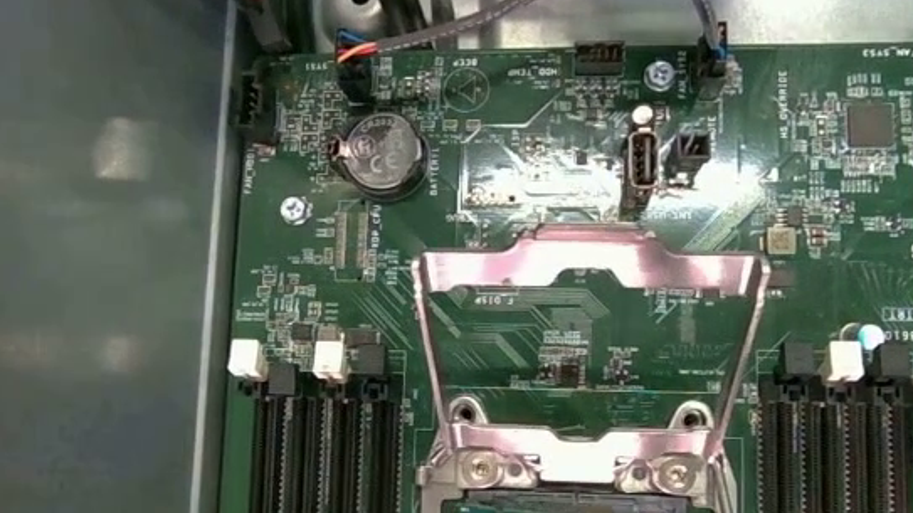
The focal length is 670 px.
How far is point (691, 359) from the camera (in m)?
0.16
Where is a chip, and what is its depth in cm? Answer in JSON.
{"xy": [871, 132], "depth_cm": 16.5}
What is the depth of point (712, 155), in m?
0.17
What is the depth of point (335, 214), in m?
0.17
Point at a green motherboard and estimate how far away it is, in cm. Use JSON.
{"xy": [831, 142], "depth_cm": 16.6}
